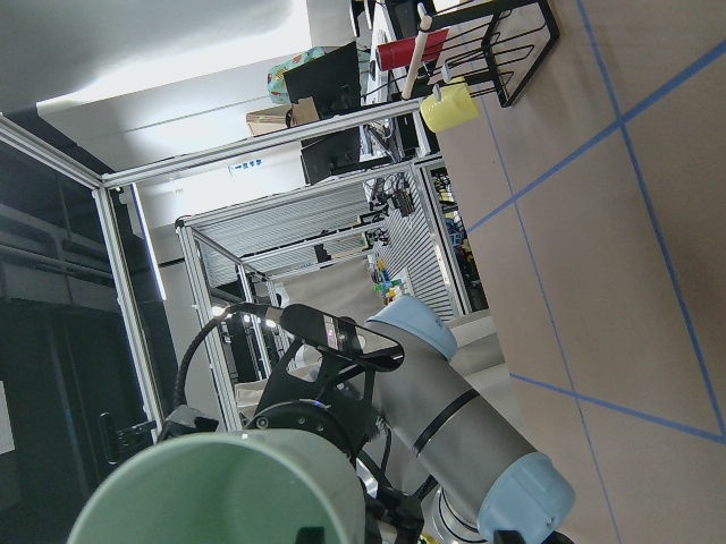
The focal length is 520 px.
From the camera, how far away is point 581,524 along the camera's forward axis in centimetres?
117.6

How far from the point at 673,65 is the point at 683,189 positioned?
0.13m

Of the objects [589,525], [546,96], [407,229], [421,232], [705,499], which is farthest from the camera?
[407,229]

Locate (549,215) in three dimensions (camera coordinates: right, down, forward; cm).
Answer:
(32.2, -9.4, 90.4)

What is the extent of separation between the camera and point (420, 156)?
2.18 m

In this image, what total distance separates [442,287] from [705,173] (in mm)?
1608

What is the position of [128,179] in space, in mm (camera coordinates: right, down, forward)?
(-639, -247, 1426)

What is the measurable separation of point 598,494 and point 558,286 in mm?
439

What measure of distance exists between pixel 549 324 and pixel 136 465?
984 millimetres

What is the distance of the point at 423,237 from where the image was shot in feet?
7.26

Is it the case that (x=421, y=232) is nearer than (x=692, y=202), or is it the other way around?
(x=692, y=202)

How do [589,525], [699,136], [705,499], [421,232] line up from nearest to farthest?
[699,136] < [705,499] < [589,525] < [421,232]

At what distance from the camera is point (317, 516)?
219mm

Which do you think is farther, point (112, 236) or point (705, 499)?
point (112, 236)

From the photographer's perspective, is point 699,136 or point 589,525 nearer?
point 699,136

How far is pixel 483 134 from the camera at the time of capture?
1102mm

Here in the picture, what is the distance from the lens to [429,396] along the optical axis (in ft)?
1.40

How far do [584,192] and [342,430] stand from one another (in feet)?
1.91

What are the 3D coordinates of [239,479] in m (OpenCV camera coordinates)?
(-0.051, 0.087, 0.216)

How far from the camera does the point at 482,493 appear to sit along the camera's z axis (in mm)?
399

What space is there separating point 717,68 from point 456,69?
0.74 m

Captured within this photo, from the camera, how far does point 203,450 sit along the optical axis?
0.602 ft

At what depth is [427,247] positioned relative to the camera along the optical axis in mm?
2195
